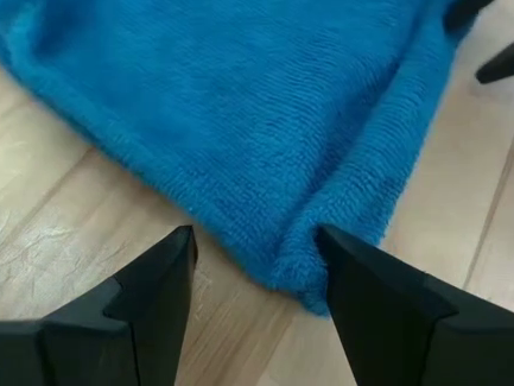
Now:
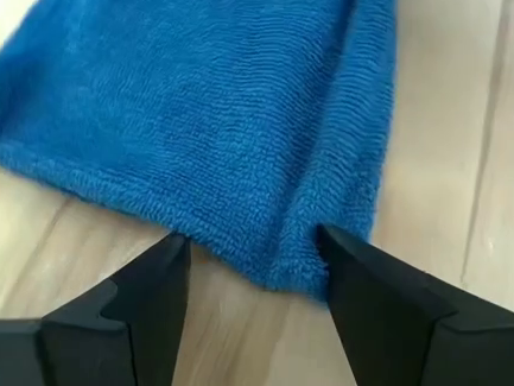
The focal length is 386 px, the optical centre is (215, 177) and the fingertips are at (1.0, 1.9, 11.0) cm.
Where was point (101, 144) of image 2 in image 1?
[139, 99]
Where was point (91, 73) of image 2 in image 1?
[146, 21]
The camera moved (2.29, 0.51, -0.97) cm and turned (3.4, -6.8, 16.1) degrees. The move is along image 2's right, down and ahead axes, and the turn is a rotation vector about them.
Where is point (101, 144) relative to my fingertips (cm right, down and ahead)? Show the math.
Match in image 1: (139, 99)
Lens distortion: small
Without the rotation = (139, 99) rotated by (-3.4, 6.8, -16.1) degrees = (171, 141)
Disparity in x = 171 - 101 = 70 px
Pixels from centre = 171 - 215 = -44 px
Depth = (focal length * move right - pixels from centre * move ahead) / disparity = (386 * 2.29 - (-44) * (-0.97)) / 70 = (883.94 - 42.68) / 70 = 841.26 / 70 = 12.0 cm
Right of the camera = (x - centre x) * depth / focal length = (101 - 215) * 12.0 / 386 = -3.5 cm
Down from the camera = (y - centre y) * depth / focal length = (144 - 177) * 12.0 / 386 = -1.0 cm
From the fingertips = (right, down, depth) - fingertips = (-3.5, -1.0, 12.0) - (1.0, 1.9, 11.0) = (-4.5, -2.9, 1.0) cm
Would closing now pinch that exact spot? no
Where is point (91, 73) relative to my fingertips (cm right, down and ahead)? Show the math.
Match in image 1: (146, 21)
Lens distortion: small
Without the rotation = (146, 21) rotated by (-3.4, 6.8, -16.1) degrees = (157, 67)
Disparity in x = 157 - 91 = 66 px
Pixels from centre = 157 - 215 = -58 px
Depth = (focal length * move right - pixels from centre * move ahead) / disparity = (386 * 2.29 - (-58) * (-0.97)) / 66 = (883.94 - 56.26) / 66 = 827.68 / 66 = 12.5 cm
Right of the camera = (x - centre x) * depth / focal length = (91 - 215) * 12.5 / 386 = -4.0 cm
Down from the camera = (y - centre y) * depth / focal length = (73 - 177) * 12.5 / 386 = -3.4 cm
From the fingertips = (right, down, depth) - fingertips = (-4.0, -3.4, 12.5) - (1.0, 1.9, 11.0) = (-5.0, -5.3, 1.5) cm
Would closing now pinch that exact spot? no
